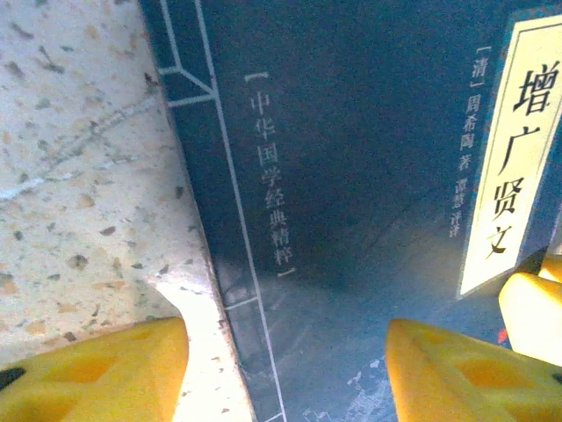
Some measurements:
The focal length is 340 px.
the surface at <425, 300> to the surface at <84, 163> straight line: 110 mm
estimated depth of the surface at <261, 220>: 78 mm
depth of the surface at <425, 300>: 118 mm
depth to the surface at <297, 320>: 95 mm
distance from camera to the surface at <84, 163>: 67 mm
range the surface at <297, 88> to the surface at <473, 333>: 134 mm
